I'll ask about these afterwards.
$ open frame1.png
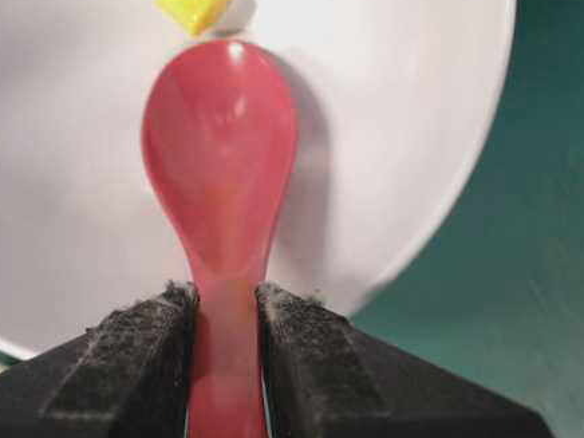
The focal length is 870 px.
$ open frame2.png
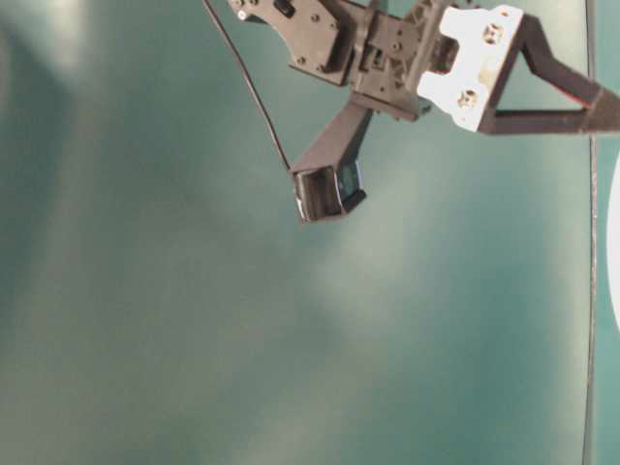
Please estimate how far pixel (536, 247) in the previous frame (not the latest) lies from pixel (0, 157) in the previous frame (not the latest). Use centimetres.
14 centimeters.
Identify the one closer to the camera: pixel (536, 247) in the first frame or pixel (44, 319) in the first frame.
Pixel (44, 319) in the first frame.
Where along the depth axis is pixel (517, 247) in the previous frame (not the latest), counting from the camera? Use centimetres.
24 centimeters.
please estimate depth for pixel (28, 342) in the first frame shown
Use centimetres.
19 centimeters.
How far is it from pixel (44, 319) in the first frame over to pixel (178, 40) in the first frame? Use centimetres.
8 centimeters.
